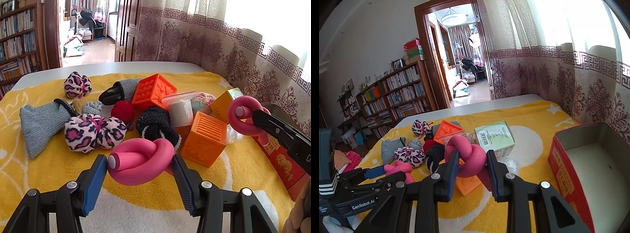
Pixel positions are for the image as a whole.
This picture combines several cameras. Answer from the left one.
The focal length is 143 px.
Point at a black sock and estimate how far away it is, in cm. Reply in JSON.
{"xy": [155, 126], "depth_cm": 19.7}
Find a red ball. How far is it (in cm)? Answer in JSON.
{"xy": [123, 108], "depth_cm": 23.0}
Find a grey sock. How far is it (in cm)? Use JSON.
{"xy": [41, 119], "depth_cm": 17.7}
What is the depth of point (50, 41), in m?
1.18
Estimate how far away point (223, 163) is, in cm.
19.6
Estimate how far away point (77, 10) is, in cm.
285.8
